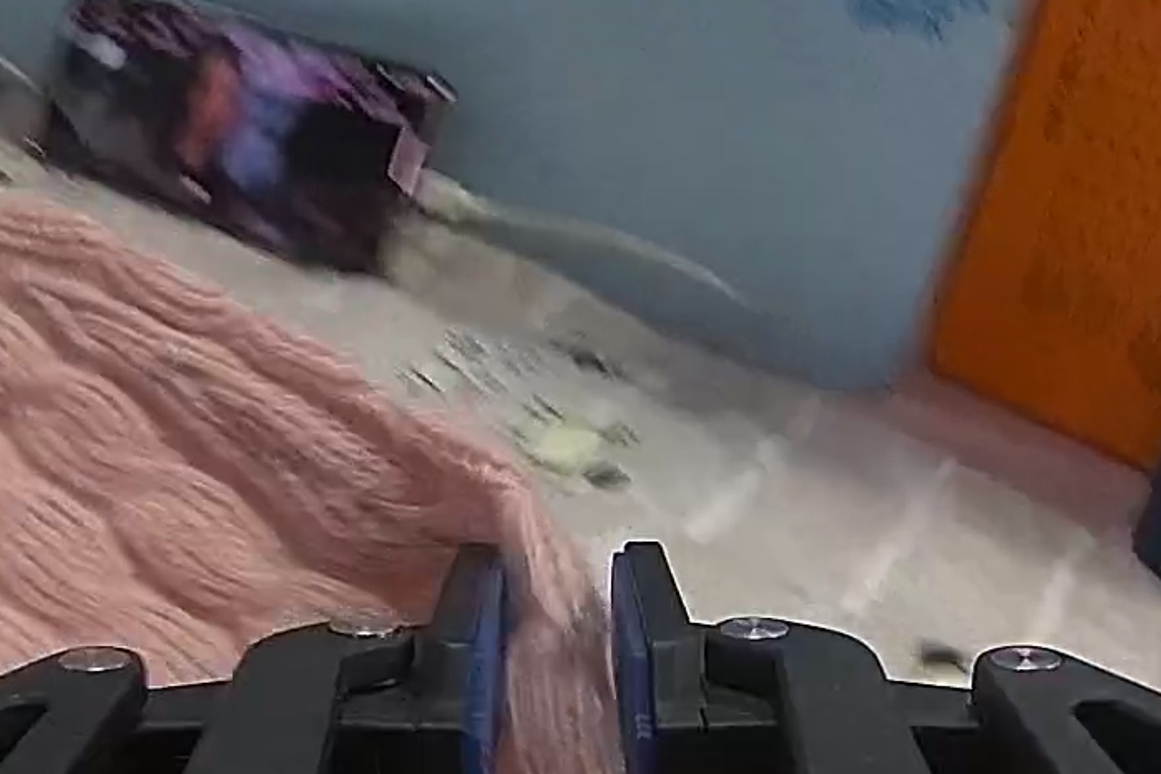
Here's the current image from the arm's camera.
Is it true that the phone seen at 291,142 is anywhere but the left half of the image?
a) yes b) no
b
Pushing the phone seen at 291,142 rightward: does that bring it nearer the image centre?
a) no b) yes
b
